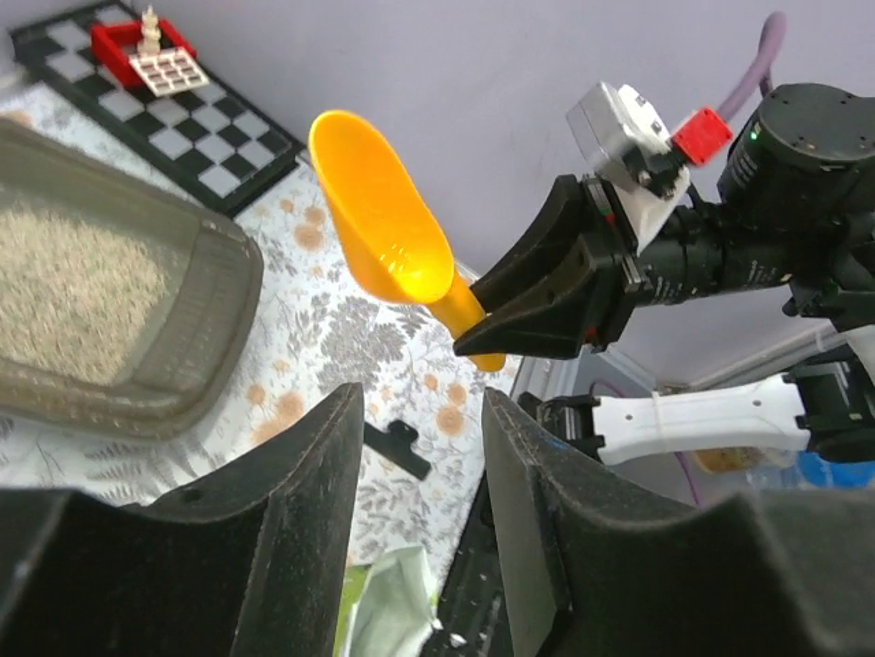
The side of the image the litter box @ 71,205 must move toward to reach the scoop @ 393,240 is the right.
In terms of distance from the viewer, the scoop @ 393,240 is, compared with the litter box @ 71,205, closer.
